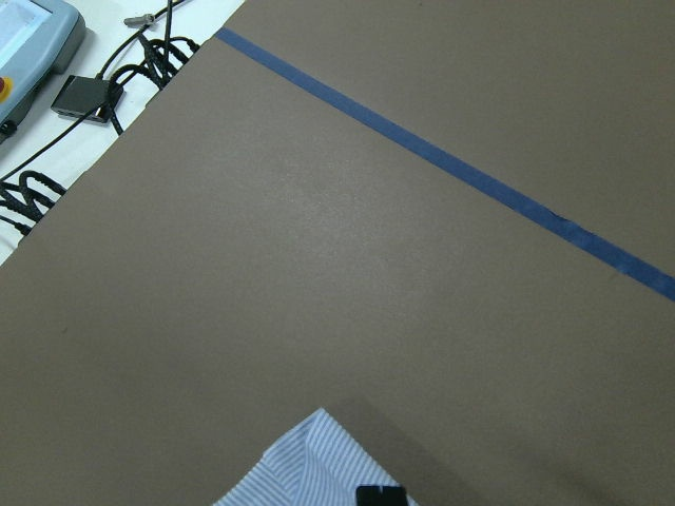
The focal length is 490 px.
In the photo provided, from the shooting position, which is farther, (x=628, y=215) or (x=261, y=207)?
(x=261, y=207)

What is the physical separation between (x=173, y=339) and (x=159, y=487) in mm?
75

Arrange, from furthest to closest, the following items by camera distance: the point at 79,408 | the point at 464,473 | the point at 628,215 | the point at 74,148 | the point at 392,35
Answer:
1. the point at 74,148
2. the point at 392,35
3. the point at 79,408
4. the point at 628,215
5. the point at 464,473

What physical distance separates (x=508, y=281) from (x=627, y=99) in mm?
121

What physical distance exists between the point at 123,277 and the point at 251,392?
0.377 feet

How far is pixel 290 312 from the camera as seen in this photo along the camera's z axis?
26.3cm

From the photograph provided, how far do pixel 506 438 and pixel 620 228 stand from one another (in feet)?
0.377

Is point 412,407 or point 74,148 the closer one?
point 412,407

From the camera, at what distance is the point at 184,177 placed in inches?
12.51

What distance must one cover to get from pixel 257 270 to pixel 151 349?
0.075 metres

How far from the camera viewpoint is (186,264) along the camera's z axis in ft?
0.959

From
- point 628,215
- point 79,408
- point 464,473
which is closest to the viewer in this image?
point 464,473

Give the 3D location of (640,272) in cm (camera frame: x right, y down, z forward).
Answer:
(14.1, 1.0, 22.7)

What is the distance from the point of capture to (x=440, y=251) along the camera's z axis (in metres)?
0.255

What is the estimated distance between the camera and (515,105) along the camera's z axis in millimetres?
276

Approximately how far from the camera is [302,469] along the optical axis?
22.5cm

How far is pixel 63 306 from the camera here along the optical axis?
0.303 metres

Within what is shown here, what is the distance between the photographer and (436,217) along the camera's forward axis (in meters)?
0.263

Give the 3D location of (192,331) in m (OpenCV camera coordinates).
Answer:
(-0.082, 0.045, 0.274)

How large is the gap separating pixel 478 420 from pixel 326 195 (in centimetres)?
14.5

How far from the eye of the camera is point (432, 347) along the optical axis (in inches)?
9.33

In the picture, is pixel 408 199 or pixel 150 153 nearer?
pixel 408 199

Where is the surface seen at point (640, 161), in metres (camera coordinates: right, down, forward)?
(0.153, -0.045, 0.246)
